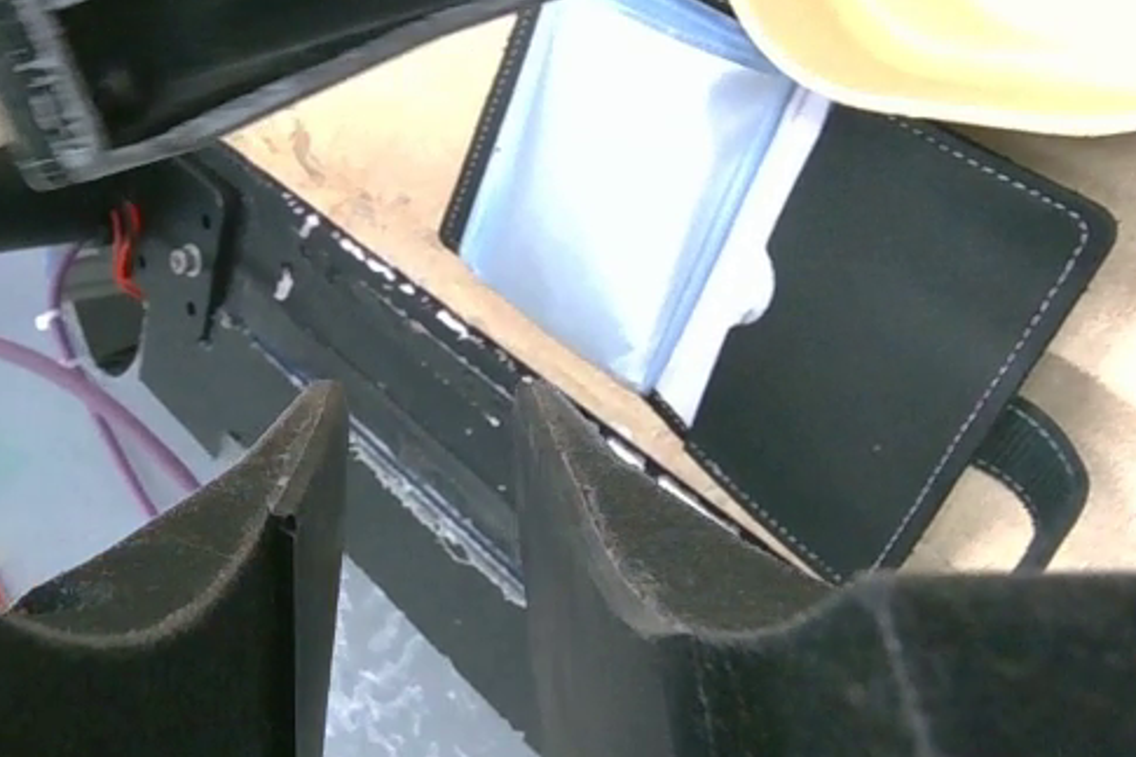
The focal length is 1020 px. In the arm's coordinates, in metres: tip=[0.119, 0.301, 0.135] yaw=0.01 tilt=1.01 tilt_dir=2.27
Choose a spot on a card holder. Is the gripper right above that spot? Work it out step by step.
Card holder: pixel (839, 343)
Spot straight below the gripper: (796, 298)
Offset right in the picture ~ 0.012 m
Offset up in the picture ~ -0.007 m
Picture right, in the arm's axes = (cos(yaw), sin(yaw)) = (cos(0.01), sin(0.01)) = (1.000, 0.010)
Picture up, in the arm's axes = (-sin(yaw), cos(yaw)) = (-0.010, 1.000)
Move = offset right * picture right + offset up * picture up = 0.012 * (1.000, 0.010) + (-0.007) * (-0.010, 1.000) = (0.012, -0.007) m
Target = tip + move = (0.119, 0.301) + (0.012, -0.007) = (0.131, 0.294) m
Distance to move = sqrt(0.012**2 + (-0.007)**2) = 0.014 m
Lined up (within 0.02 m)? 0.014 < 0.02, so yes
